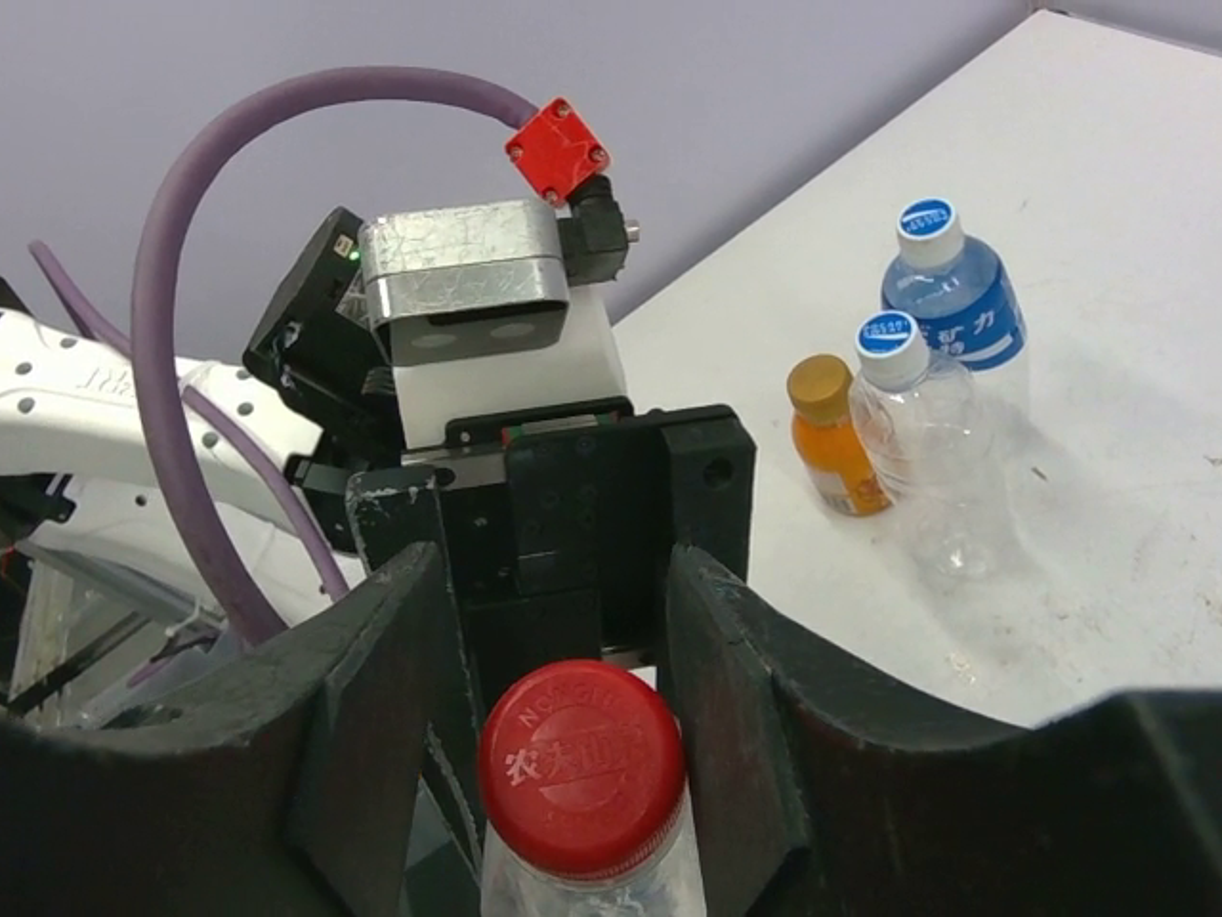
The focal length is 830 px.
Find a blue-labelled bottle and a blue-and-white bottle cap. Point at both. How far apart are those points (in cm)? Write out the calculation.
Blue-labelled bottle: at (948, 287), depth ≈ 43.9 cm
Blue-and-white bottle cap: at (927, 228), depth ≈ 42.0 cm
Offset across the image ≈ 3.3 cm
Depth offset = 43.9 − 42.0 = 1.9 cm
Distance = √(offset across the image² + depth offset²) = √(3.3² + 1.9²) = 3.8 cm
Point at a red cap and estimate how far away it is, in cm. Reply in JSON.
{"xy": [583, 768], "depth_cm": 12.3}
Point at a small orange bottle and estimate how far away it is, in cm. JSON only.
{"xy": [820, 381], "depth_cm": 51.5}
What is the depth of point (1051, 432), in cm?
54.9
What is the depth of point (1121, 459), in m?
0.52
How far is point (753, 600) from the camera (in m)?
0.11
